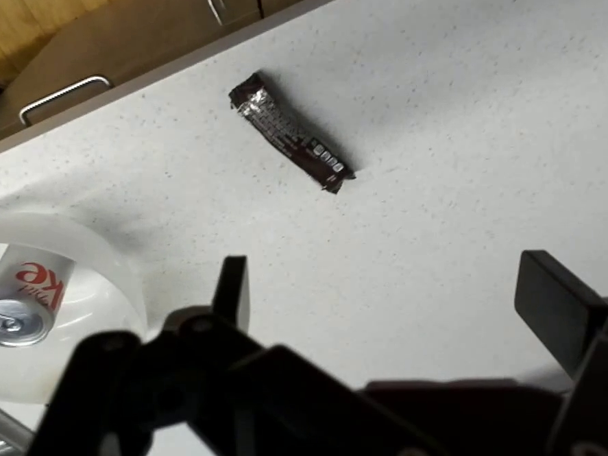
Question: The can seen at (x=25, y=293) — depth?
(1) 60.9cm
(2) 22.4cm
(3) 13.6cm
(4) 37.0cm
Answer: 4

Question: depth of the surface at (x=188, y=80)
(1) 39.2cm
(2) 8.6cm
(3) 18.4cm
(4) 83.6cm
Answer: 1

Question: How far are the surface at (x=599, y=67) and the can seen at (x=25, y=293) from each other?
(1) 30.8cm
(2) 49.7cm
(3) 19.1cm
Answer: 2

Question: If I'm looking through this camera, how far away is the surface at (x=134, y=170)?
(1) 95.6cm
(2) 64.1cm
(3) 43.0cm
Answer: 3

